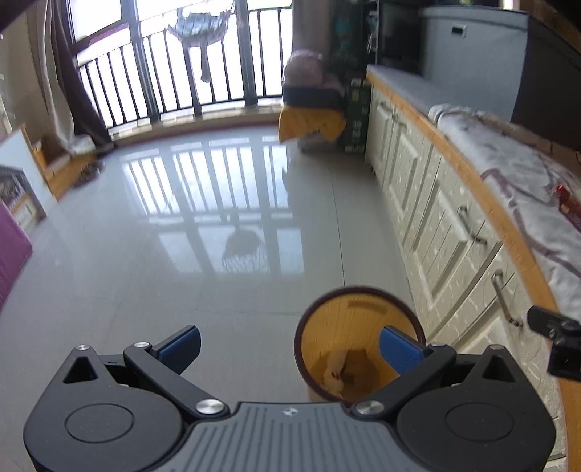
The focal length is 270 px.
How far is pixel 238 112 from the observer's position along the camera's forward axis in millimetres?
1775

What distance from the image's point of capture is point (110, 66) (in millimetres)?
1390

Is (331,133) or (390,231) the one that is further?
(331,133)

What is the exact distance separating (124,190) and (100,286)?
741mm

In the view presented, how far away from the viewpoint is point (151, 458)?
3.9 cm

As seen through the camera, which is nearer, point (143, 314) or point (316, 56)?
point (143, 314)

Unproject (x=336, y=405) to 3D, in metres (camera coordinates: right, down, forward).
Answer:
(0.012, 0.036, 0.062)

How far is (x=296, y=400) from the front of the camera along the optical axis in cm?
63.6

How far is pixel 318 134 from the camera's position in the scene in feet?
4.391

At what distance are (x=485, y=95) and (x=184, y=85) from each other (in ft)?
6.611

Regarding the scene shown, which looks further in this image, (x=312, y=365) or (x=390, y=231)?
(x=390, y=231)

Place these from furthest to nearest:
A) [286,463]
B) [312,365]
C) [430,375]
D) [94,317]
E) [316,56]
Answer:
1. [316,56]
2. [94,317]
3. [312,365]
4. [430,375]
5. [286,463]

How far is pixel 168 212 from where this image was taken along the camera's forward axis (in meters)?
1.185

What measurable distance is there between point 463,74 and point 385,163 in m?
0.505

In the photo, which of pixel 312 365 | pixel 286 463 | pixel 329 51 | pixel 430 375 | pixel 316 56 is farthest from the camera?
pixel 329 51

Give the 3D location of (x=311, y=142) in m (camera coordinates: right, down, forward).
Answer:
(0.117, -0.673, 1.385)

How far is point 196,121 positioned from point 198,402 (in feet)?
7.119

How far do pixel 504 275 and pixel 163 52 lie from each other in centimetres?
233.6

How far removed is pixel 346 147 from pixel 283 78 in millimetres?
530

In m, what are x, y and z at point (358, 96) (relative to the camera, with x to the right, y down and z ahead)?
(0.354, -0.876, 1.178)

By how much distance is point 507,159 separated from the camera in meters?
0.341

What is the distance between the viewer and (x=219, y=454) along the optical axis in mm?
44

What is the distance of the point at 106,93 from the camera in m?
1.578
